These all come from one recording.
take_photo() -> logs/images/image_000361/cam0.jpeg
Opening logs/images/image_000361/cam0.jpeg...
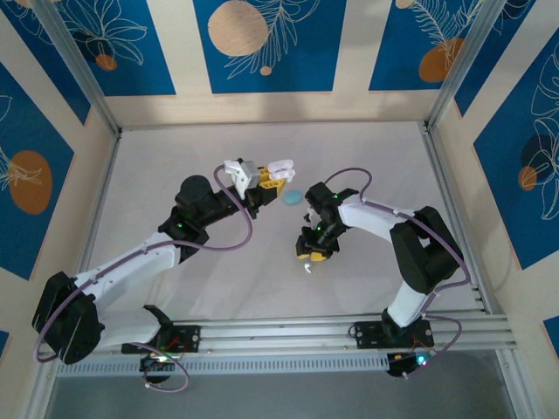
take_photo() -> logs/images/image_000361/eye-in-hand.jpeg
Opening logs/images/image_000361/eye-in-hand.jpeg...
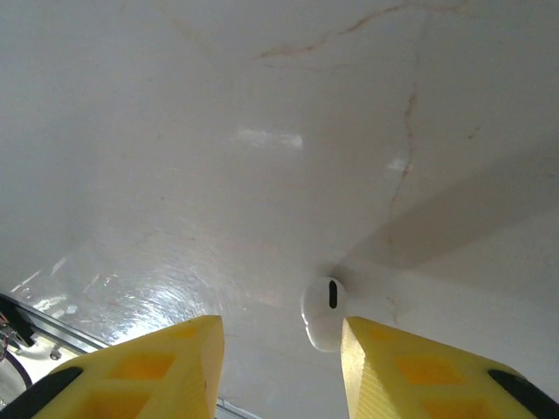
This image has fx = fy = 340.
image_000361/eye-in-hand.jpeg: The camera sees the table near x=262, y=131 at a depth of 9 cm.
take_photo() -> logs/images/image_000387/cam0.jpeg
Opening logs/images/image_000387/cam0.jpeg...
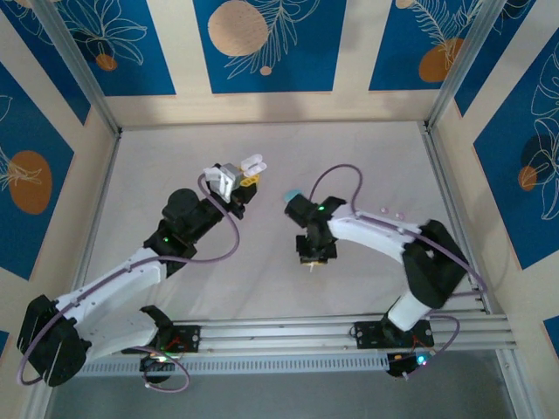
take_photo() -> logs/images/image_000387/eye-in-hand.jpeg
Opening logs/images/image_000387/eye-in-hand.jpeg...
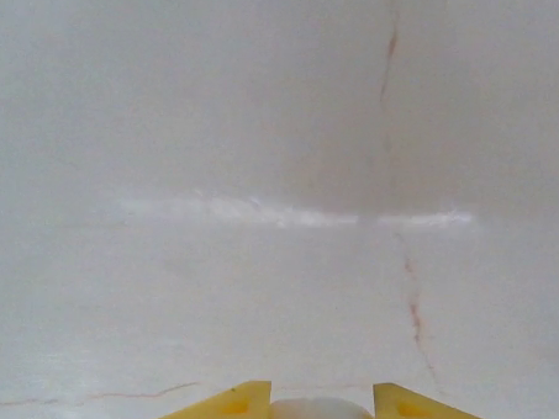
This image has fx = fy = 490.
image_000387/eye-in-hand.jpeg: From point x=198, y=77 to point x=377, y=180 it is 5 cm.
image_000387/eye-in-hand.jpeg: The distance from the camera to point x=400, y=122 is 11 cm.
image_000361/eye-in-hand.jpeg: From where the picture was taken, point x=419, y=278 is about 10 cm away.
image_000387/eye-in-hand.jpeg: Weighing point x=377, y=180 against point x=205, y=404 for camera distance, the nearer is point x=205, y=404.
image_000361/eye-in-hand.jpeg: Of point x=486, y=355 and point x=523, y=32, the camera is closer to point x=523, y=32.
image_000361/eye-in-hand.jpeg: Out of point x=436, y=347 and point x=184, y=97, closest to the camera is point x=436, y=347.
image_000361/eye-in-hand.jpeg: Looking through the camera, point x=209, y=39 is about 8 cm away.
